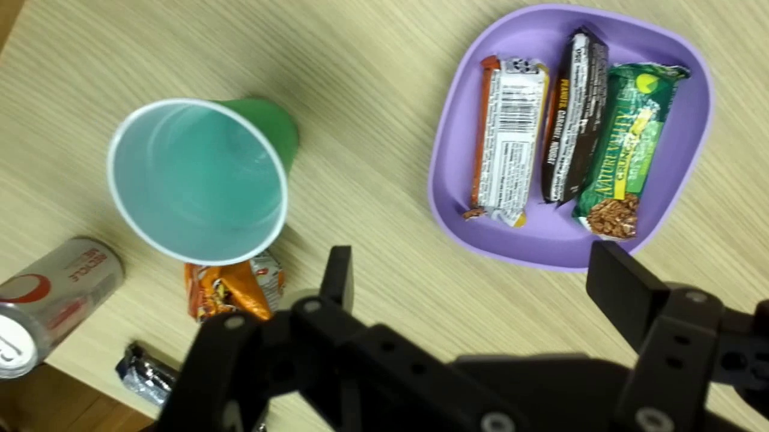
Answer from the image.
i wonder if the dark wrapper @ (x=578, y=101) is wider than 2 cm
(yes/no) Yes.
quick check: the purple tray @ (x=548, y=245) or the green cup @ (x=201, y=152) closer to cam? green cup
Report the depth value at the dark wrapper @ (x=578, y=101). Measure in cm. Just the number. 29.6
